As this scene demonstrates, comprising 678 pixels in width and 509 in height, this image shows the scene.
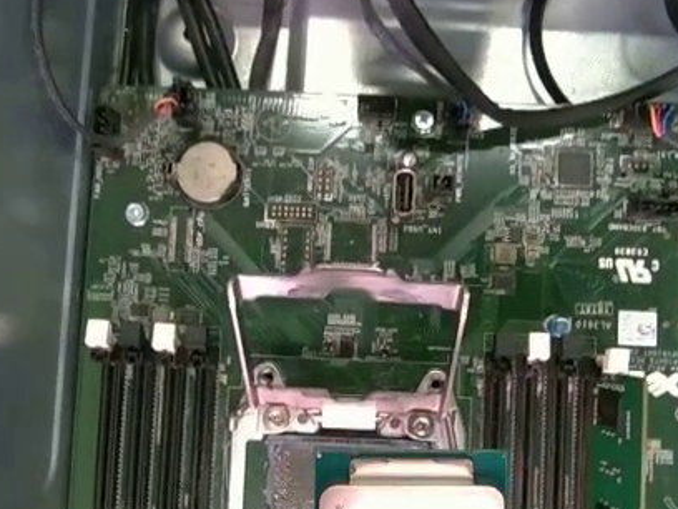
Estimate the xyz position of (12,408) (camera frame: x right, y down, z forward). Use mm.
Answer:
(-91, 43, 187)

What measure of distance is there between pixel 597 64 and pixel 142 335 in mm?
183

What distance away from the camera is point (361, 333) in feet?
0.713

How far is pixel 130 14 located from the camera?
24.7 centimetres

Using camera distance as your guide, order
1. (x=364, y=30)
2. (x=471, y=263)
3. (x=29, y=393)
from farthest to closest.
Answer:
(x=364, y=30) → (x=471, y=263) → (x=29, y=393)

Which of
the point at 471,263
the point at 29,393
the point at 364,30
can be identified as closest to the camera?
the point at 29,393

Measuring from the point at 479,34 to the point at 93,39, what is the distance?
13.5 cm

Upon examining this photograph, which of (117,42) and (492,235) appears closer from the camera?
(492,235)

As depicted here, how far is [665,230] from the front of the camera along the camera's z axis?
0.216m

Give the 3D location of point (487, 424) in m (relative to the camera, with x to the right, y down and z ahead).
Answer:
(0.048, 0.055, 0.210)

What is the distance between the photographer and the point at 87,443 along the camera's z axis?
216 mm

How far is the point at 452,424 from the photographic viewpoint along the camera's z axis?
0.208m

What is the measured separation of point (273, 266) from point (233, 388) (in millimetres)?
42

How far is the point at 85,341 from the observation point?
0.203 m

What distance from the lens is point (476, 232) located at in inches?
8.63

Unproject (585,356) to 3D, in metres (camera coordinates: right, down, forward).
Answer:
(0.079, 0.033, 0.206)

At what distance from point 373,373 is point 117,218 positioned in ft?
0.328

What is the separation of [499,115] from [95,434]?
165 millimetres

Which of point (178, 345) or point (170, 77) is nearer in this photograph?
point (178, 345)

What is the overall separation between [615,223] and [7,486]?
7.97 inches

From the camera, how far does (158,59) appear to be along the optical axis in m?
0.248

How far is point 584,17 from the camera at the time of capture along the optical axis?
0.238 metres

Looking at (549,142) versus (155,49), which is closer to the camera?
(549,142)
